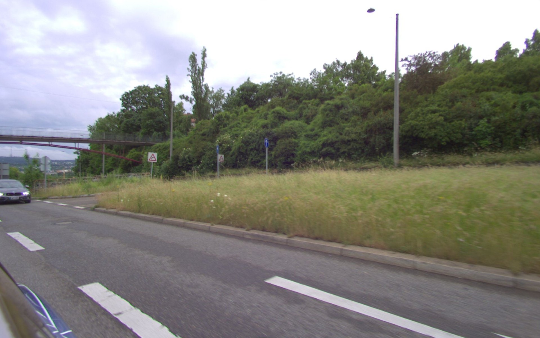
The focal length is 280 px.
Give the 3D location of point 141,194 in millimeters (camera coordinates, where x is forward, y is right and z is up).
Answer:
(10382, -4621, -962)

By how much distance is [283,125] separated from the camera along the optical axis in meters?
33.8

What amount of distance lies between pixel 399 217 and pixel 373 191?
1.99 meters

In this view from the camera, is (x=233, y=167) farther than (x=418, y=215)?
Yes

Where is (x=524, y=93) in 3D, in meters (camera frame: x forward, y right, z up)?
(18.57, 17.15, 4.78)

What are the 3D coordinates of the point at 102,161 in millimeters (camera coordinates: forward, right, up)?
(70450, -41105, 1593)

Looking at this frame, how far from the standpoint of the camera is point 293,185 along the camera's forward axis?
8.50 m

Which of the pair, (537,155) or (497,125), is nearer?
(537,155)

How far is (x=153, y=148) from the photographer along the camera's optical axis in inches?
1888

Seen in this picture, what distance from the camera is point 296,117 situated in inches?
1410

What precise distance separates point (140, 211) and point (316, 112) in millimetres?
27723

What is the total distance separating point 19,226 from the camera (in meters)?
8.90

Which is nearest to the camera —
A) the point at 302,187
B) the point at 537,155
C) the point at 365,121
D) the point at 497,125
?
the point at 302,187

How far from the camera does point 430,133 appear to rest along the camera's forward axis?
61.0 feet

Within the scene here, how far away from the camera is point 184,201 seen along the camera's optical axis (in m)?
8.87

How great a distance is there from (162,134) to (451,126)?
182 ft

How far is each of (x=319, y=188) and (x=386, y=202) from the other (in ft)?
7.09

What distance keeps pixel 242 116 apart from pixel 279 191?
1606 inches

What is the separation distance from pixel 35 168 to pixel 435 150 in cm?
3054

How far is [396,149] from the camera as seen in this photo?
2041 cm

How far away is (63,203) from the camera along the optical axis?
58.9 ft

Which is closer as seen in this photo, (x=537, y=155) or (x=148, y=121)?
(x=537, y=155)

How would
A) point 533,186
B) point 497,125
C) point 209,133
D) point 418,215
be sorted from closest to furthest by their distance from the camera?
point 418,215
point 533,186
point 497,125
point 209,133
